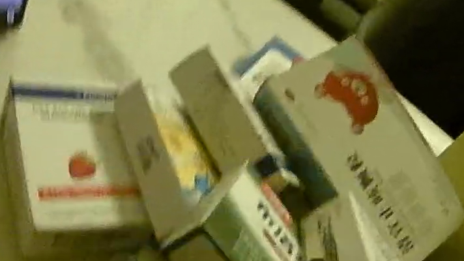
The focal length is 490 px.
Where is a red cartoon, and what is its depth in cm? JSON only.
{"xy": [350, 89], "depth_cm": 29.4}
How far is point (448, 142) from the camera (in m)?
0.508
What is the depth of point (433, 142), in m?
0.490
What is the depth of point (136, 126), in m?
0.230
